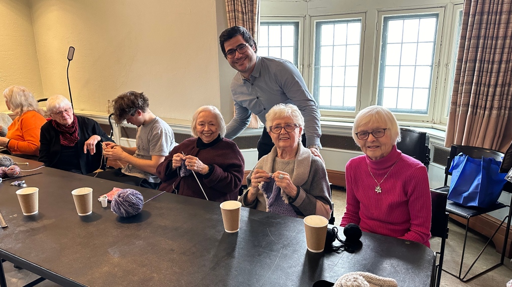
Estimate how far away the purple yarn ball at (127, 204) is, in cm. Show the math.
Endpoints: (110, 203), (143, 203)
Physical size ~ 14.9 cm
Apparent size = 143 - 110 = 33 px
Focal length ~ 320 px
Depth = focal length * physical size / apparent size = 320 * 14.9 / 33 = 144.5 cm
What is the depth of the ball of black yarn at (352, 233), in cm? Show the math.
Endpoints: (351, 223), (351, 243)
Physical size ~ 7.4 cm
Apparent size = 243 - 223 = 20 px
Depth = focal length * physical size / apparent size = 320 * 7.4 / 20 = 118.4 cm
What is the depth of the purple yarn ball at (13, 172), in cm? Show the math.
Endpoints: (5, 171), (21, 171)
Physical size ~ 10.1 cm
Apparent size = 21 - 5 = 16 px
Depth = focal length * physical size / apparent size = 320 * 10.1 / 16 = 202.0 cm
